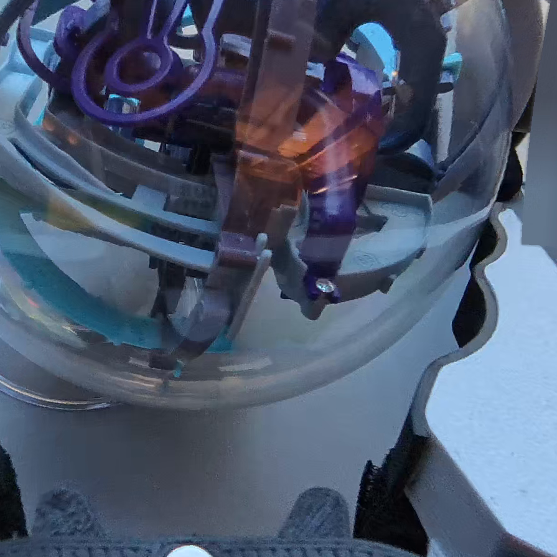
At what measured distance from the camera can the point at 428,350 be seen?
0.278 m

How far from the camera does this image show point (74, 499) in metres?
0.060

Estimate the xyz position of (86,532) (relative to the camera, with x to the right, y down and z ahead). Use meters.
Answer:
(-0.022, 0.029, 0.058)

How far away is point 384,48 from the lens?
0.296 feet

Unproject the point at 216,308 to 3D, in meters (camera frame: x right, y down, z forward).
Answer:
(-0.013, 0.006, 0.100)

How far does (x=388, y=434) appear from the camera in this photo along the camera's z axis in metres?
0.237

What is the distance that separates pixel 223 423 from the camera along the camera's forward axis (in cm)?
20.8

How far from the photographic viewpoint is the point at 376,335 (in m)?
0.120

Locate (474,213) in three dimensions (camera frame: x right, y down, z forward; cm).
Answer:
(4.0, -1.4, 11.2)

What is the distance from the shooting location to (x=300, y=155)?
0.302ft

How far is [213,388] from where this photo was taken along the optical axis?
11.7 cm

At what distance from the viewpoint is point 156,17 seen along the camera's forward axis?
8.1 cm
